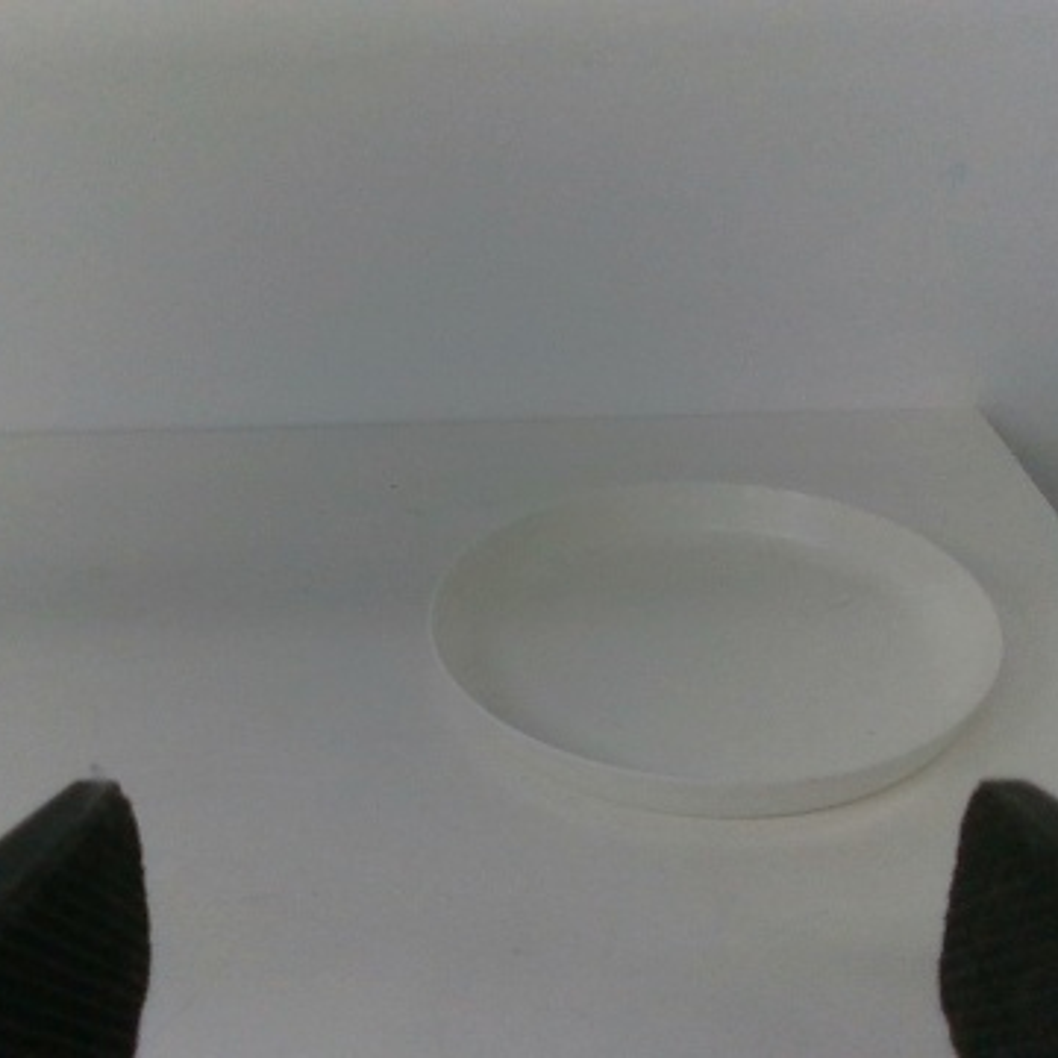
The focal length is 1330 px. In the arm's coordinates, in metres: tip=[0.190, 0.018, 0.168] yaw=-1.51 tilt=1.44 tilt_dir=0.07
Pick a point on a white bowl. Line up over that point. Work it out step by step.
White bowl: pixel (718, 642)
Spot straight below the gripper: below the picture
Gap right in the picture ≈ 0.074 m
Gap up in the picture ≈ 0.302 m
Picture right, in the arm's axes = (cos(yaw), sin(yaw)) = (cos(-1.51), sin(-1.51)) = (0.061, -0.998)
Picture up, in the arm's axes = (-sin(yaw), cos(yaw)) = (0.998, 0.061)
Move = gap right · picture right + gap up · picture up = 0.074 · (0.061, -0.998) + 0.302 · (0.998, 0.061) = (0.306, -0.055) m
Goal = tip + move = (0.190, 0.018) + (0.306, -0.055) = (0.496, -0.037) m
Distance to move = √(0.306² + (-0.055)²) = 0.311 m
Lined up to begin with (within 0.02 m)? 0.311 ≥ 0.02, so no
